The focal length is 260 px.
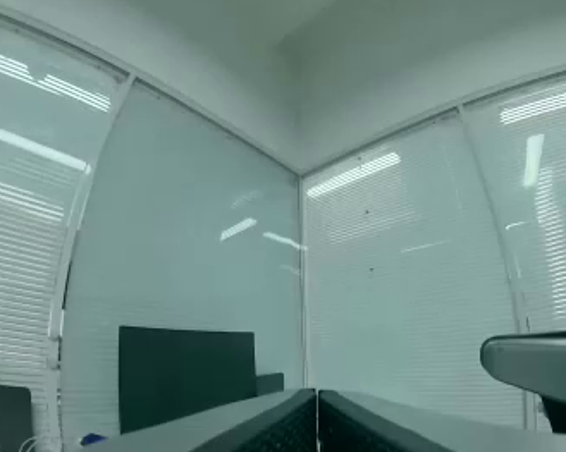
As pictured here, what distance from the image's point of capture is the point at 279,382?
124.2 centimetres

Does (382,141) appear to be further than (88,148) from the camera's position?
Yes

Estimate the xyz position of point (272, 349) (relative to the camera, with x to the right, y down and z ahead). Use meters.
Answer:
(-0.070, 0.685, 1.345)

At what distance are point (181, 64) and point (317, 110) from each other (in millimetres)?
1155

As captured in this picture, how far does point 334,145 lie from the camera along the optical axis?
1.913 meters

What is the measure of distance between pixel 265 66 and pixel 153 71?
1136 mm

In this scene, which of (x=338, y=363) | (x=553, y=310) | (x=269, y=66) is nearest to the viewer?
(x=553, y=310)

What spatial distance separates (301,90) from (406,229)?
183.8 cm

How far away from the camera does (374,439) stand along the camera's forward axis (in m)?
0.060

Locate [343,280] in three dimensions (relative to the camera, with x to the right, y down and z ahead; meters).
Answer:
(0.358, 0.327, 1.496)

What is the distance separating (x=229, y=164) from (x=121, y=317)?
3.311 feet

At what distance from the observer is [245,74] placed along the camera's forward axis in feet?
6.248

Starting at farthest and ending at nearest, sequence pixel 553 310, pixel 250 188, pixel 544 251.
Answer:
pixel 250 188
pixel 544 251
pixel 553 310

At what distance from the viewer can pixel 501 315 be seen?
86.3 cm

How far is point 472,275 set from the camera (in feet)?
3.321

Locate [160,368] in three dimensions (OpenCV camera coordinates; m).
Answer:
(-0.410, 0.448, 0.740)

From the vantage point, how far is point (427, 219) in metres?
1.261

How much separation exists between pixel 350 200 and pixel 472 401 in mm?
1329

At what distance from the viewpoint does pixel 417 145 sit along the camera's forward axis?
4.752 ft

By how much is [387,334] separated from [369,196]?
83.5cm

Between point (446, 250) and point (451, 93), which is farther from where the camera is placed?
point (451, 93)

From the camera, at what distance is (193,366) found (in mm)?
842

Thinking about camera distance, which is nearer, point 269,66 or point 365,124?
point 365,124
